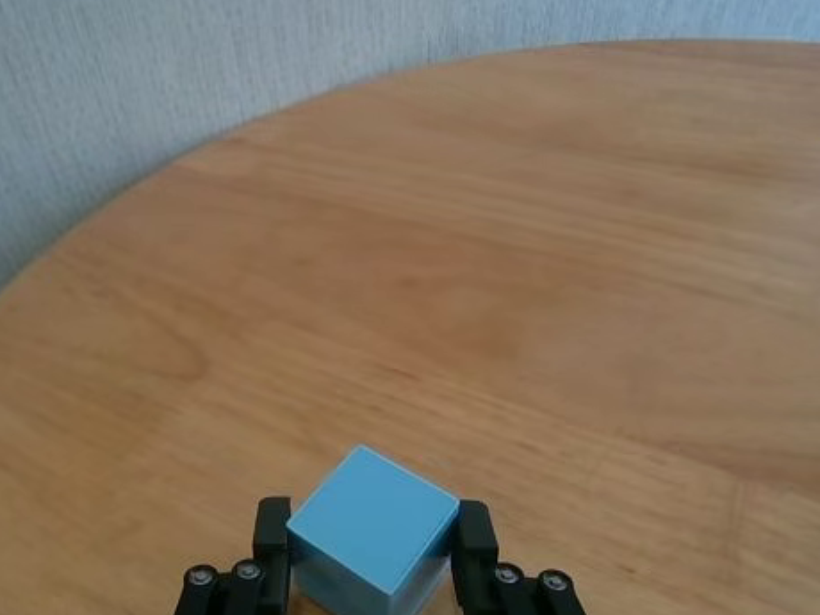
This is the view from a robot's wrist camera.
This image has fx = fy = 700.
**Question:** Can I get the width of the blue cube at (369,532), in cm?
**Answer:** 3.8

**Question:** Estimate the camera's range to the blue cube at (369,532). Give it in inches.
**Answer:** 6.4

